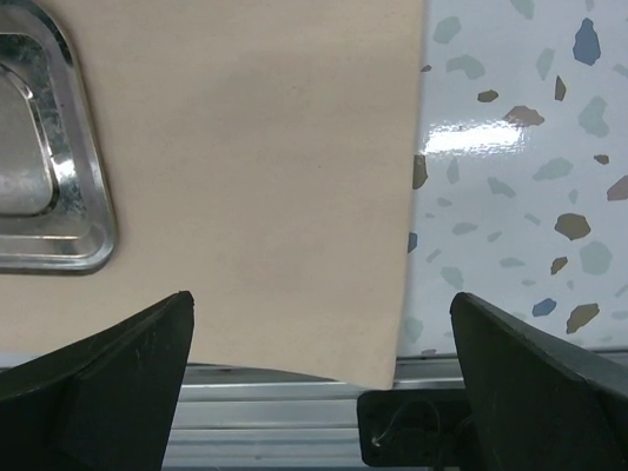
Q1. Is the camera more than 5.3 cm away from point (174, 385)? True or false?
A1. True

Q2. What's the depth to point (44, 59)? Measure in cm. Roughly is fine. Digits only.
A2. 25

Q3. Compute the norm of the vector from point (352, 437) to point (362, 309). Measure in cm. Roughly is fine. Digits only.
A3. 12

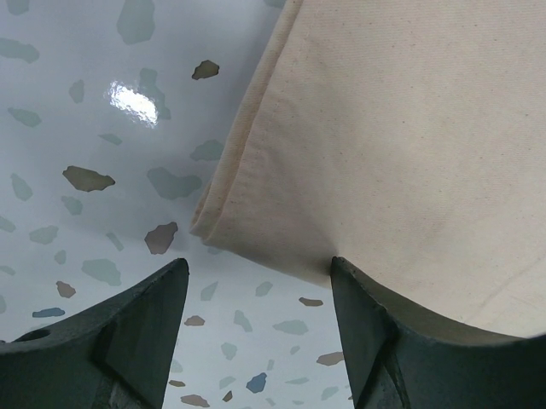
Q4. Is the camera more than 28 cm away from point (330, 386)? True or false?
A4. False

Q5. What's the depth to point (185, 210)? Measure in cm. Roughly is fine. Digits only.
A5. 15

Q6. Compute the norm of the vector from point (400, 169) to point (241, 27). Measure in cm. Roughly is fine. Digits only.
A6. 8

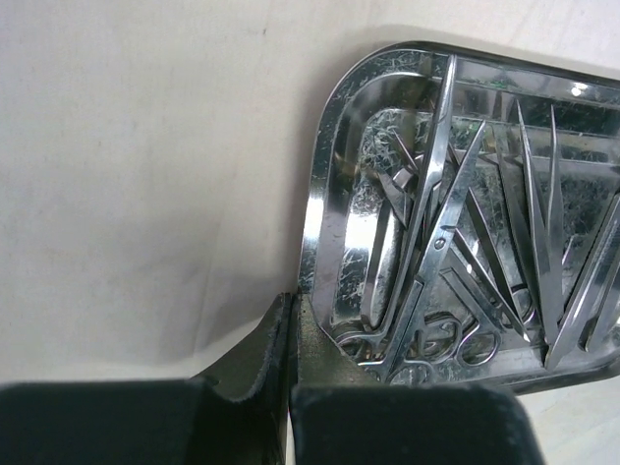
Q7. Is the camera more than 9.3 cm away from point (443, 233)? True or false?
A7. True

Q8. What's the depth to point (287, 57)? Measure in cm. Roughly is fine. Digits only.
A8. 12

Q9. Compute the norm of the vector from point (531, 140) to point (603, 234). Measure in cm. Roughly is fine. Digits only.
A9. 8

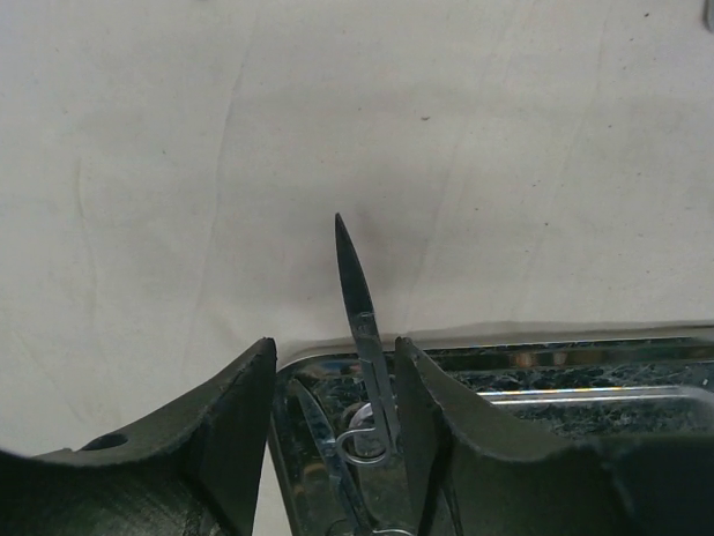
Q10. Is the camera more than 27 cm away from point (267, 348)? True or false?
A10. False

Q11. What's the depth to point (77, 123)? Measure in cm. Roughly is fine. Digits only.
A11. 16

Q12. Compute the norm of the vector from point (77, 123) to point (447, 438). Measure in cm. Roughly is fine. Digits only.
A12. 17

